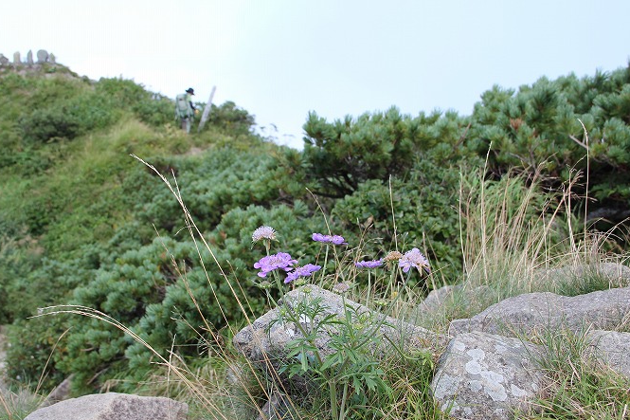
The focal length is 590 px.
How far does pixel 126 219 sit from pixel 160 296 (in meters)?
5.70

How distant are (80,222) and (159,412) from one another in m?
8.87

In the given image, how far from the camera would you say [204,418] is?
10.1 ft

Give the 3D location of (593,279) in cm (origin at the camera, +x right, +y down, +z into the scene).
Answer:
(172, 43, 370)

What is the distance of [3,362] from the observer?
257 inches

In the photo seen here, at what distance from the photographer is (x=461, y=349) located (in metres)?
2.48

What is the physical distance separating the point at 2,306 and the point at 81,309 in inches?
125

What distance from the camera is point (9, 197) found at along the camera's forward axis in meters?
12.8

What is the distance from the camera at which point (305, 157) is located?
5927 mm

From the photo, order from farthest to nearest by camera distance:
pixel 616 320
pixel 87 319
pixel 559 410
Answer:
pixel 87 319
pixel 616 320
pixel 559 410

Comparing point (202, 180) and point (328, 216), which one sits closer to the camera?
point (328, 216)

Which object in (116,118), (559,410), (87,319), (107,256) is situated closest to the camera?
(559,410)

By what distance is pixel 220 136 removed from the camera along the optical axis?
15.4m

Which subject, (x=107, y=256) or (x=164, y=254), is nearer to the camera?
(x=164, y=254)

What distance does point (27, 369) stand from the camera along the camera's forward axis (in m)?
5.60

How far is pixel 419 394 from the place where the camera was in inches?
95.6

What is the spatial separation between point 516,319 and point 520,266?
1227 mm

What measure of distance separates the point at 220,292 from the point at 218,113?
43.4 feet

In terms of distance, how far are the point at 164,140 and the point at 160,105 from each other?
140 inches

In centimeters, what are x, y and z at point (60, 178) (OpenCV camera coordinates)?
(-587, -72, 1330)

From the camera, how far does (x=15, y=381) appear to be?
18.2 ft

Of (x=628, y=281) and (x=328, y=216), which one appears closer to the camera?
(x=628, y=281)

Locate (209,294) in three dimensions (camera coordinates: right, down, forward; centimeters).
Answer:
(-83, 66, 457)
